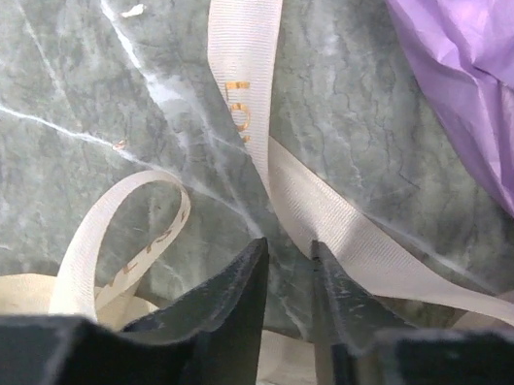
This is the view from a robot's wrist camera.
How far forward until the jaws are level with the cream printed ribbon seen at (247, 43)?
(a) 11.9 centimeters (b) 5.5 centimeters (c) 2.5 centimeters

b

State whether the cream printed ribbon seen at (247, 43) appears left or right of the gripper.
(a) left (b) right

a

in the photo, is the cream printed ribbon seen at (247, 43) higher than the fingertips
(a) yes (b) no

a

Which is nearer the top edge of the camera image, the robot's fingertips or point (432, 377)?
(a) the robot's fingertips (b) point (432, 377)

a

